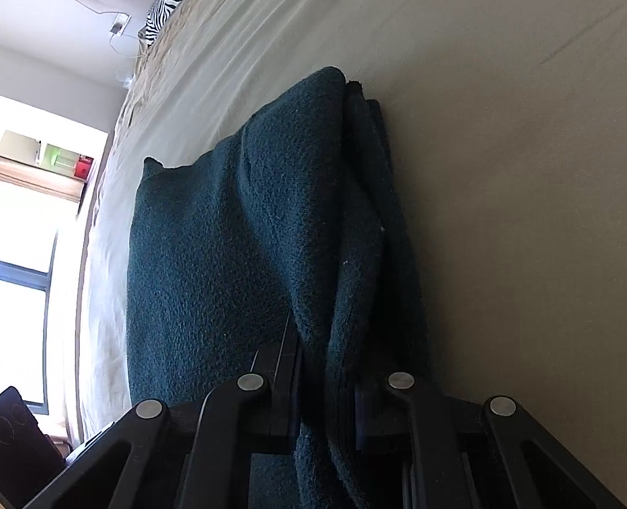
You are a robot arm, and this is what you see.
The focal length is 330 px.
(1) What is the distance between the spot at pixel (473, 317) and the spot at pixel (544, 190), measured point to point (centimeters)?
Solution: ~5.0 cm
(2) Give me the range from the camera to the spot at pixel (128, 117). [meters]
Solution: ~0.858 m
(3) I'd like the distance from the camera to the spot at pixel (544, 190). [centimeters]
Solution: ~9.1 cm
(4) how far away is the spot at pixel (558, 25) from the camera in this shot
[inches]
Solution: ~3.3 in
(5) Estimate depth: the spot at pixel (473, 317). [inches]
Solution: ~4.1 in
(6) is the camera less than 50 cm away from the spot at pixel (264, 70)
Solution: yes
